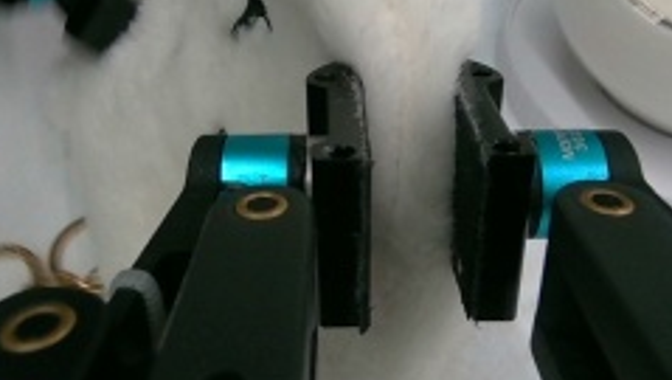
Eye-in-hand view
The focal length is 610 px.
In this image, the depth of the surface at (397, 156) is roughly 4.3 inches.
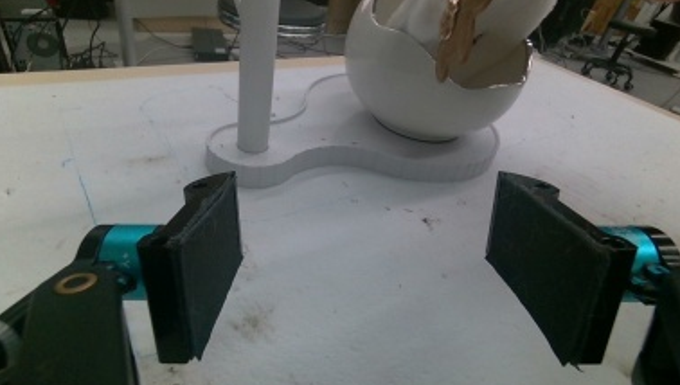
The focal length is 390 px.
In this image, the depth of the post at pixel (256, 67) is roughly 8.7 inches.
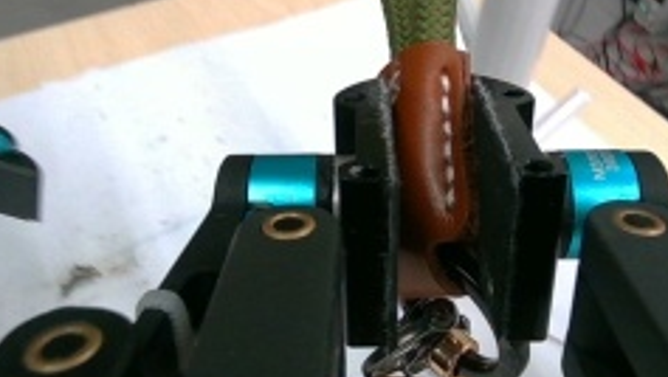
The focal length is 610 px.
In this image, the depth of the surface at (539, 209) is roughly 3.1 inches.
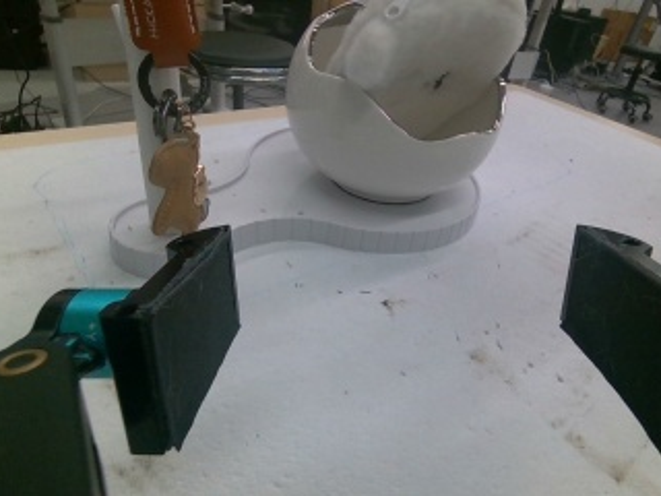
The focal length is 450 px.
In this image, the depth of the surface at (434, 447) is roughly 6.6 inches.
